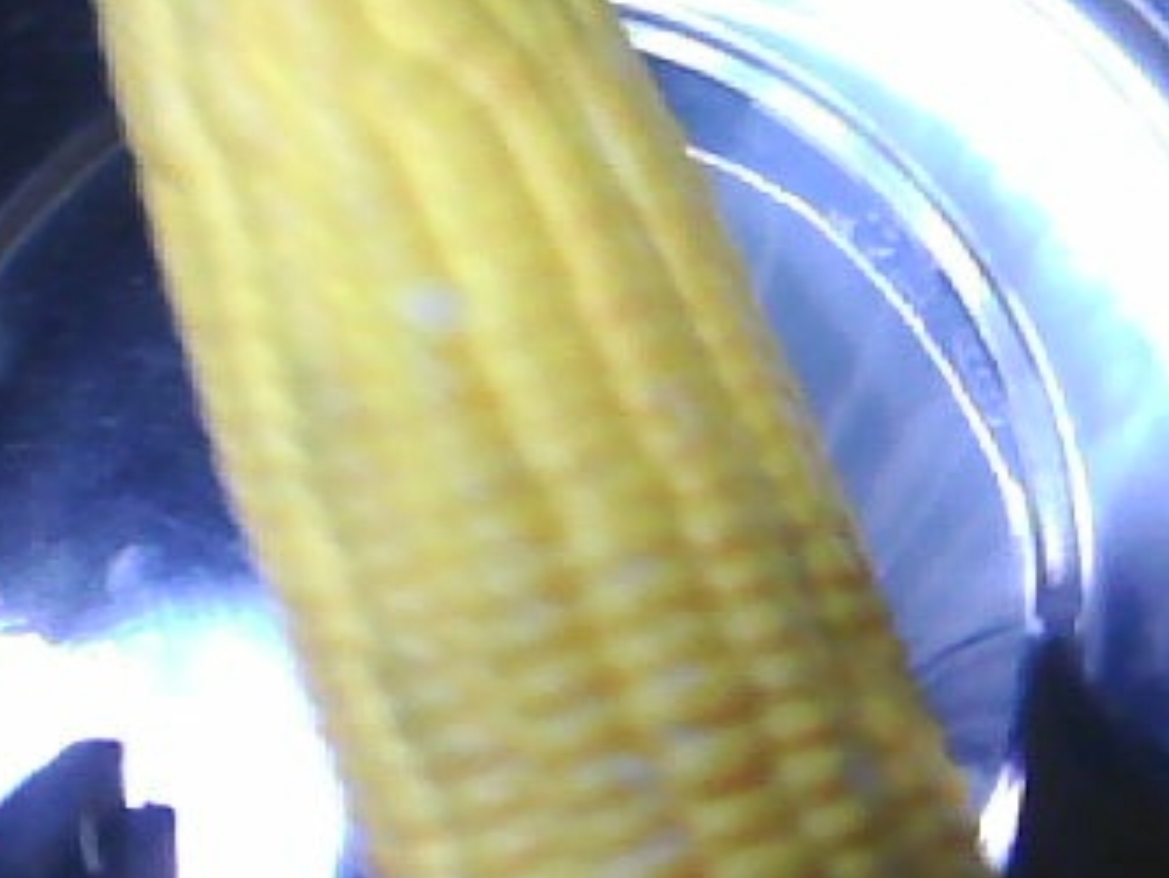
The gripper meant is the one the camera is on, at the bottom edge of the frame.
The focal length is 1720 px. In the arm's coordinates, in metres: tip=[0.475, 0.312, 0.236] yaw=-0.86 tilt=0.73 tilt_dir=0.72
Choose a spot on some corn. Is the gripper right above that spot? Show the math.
Corn: pixel (526, 554)
Spot straight below the gripper: (596, 848)
Gap right in the image ≈ -0.003 m
Gap up in the image ≈ 0.015 m
Image right, in the arm's axes = (cos(yaw), sin(yaw)) = (cos(-0.86), sin(-0.86)) = (0.652, -0.758)
Image up, in the arm's axes = (-sin(yaw), cos(yaw)) = (0.758, 0.652)
Move = gap right · image right + gap up · image up = -0.003 · (0.652, -0.758) + 0.015 · (0.758, 0.652) = (0.009, 0.012) m
Target = tip + move = (0.475, 0.312) + (0.009, 0.012) = (0.484, 0.324) m
Length of the move = √(0.009² + 0.012²) = 0.015 m
Lined up (within 0.02 m)? 0.015 < 0.02, so yes
